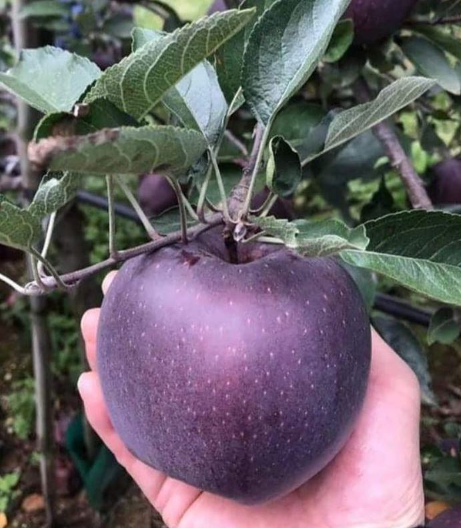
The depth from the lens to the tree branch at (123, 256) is 41.7 centimeters.
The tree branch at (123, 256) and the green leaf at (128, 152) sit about 7.9 centimeters from each other.
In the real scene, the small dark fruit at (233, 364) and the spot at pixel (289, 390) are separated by 2.1 centimeters, point to point.
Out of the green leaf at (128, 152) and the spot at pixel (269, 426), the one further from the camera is the spot at pixel (269, 426).
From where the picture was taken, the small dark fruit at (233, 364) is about 39.6 centimeters away.
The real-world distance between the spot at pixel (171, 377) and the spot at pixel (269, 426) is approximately 3.7 centimeters.
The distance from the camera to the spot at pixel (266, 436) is 40.5 centimeters.
